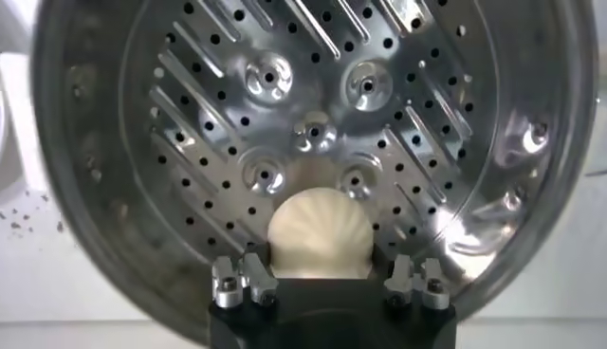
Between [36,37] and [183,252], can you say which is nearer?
[36,37]

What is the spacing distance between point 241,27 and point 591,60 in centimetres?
20.3

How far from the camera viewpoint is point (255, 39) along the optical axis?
0.706 ft

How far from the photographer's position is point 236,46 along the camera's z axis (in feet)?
0.709

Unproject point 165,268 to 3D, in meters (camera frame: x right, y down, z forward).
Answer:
(-0.103, 0.066, 0.227)

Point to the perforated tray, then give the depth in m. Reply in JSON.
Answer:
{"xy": [313, 133], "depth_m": 0.238}

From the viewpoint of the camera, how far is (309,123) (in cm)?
23.5

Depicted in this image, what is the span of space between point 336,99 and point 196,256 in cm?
17.0

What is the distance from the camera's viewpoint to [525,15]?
0.182 metres

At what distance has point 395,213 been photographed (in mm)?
261

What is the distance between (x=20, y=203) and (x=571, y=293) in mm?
799

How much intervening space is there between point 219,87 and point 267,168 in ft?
0.225

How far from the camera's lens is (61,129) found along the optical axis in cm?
16.7

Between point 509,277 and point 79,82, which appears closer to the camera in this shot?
point 79,82

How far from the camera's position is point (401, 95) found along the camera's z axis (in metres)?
0.231

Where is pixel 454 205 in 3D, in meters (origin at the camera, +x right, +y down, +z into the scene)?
(0.121, 0.022, 0.257)

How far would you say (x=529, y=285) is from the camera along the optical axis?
1.580ft

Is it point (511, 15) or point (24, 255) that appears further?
point (24, 255)
